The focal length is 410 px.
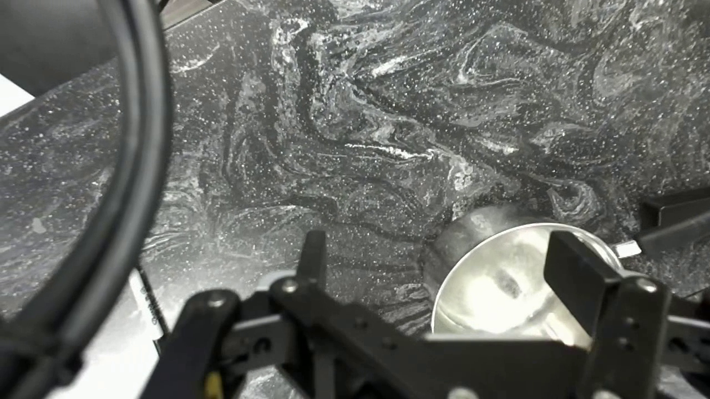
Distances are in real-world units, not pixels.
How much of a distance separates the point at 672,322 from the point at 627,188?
397 millimetres

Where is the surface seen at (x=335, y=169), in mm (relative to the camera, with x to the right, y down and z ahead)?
(-23, -32, 417)

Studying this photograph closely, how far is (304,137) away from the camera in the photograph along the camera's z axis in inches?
16.01

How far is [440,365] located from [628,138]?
0.45m

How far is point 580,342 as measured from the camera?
1.281ft

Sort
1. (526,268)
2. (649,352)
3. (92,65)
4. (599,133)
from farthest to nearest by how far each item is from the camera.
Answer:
(526,268)
(599,133)
(92,65)
(649,352)

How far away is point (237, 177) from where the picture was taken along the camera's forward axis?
411 mm

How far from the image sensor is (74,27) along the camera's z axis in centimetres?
37.3

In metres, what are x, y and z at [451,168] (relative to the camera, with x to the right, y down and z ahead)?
(0.097, -0.034, 0.424)

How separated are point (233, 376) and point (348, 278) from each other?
34.6 centimetres

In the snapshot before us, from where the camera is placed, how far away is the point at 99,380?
46.8 centimetres

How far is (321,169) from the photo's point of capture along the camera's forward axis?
41.6 cm

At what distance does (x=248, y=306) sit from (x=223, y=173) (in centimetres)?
31.9

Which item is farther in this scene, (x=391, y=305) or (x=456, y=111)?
(x=391, y=305)

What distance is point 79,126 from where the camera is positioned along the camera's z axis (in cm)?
38.3

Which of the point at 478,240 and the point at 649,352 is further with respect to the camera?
the point at 478,240

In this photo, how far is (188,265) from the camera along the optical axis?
43.2 centimetres

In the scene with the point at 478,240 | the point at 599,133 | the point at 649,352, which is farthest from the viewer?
the point at 599,133

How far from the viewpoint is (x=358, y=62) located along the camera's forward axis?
0.39 meters

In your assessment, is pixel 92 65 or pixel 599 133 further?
pixel 599 133

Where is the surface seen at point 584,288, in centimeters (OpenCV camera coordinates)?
(7.4, 2.9, 13.3)

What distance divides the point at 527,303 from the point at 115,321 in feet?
1.50

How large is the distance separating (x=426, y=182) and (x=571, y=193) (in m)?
0.16
